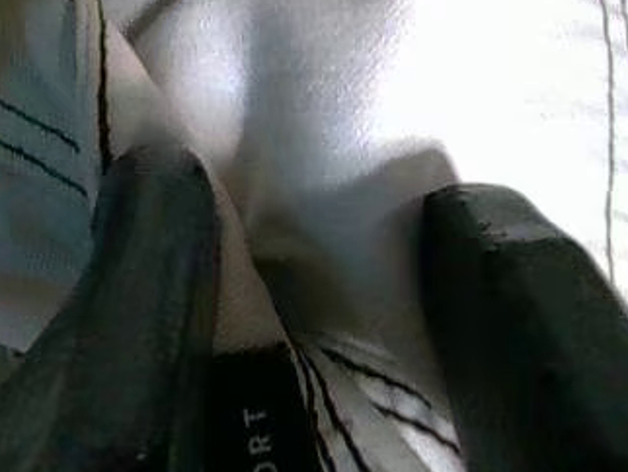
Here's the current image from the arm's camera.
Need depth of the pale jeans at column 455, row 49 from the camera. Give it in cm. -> 10.2 centimetres.
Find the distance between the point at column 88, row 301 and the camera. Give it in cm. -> 6.8 centimetres.
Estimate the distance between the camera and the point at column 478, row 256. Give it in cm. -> 8.3 centimetres.
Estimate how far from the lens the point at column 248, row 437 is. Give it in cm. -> 8.8 centimetres.
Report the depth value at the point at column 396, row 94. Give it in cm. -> 9.9 centimetres.
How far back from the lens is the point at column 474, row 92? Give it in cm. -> 10.3 centimetres.
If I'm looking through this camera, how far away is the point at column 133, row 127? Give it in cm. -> 9.9 centimetres.
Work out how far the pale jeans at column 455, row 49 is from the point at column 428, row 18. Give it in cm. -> 0.6 centimetres.
